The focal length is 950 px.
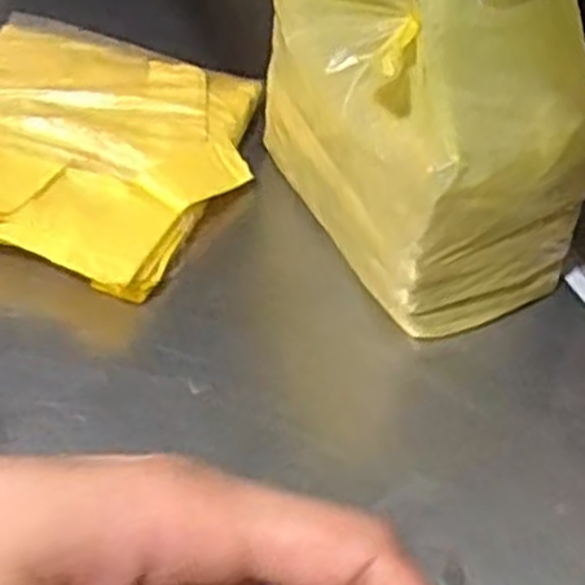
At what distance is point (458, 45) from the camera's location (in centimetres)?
55.6

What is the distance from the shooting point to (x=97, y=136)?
2.545 ft

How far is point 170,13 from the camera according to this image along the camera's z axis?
127.8 centimetres

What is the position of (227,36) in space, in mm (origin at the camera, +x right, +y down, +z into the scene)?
(-91, -355, 1296)

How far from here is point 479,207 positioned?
0.59 meters

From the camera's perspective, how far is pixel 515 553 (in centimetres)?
60.3

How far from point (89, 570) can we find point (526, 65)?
1.469 ft

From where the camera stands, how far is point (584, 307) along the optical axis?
731 millimetres

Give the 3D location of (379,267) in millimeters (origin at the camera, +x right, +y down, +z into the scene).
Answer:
(61, -18, 661)

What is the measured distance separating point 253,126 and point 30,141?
18.5 cm

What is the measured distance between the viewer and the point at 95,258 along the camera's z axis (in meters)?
0.67

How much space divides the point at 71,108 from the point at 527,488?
47.1cm

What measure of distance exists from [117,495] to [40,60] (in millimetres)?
702

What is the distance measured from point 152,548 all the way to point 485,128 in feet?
1.42

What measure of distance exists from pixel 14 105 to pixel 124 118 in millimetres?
90

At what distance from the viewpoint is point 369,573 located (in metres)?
0.18

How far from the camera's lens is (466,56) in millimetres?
557

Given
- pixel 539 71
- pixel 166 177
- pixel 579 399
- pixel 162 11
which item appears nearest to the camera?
pixel 539 71

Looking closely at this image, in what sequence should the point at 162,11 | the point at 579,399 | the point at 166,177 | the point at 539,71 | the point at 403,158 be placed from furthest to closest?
1. the point at 162,11
2. the point at 166,177
3. the point at 579,399
4. the point at 403,158
5. the point at 539,71

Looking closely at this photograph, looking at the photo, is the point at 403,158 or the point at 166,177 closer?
the point at 403,158

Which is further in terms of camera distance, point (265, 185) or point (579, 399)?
point (265, 185)

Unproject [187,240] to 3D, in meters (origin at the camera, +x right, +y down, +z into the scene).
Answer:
(-0.083, -0.042, 0.751)

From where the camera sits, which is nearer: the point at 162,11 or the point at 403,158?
the point at 403,158
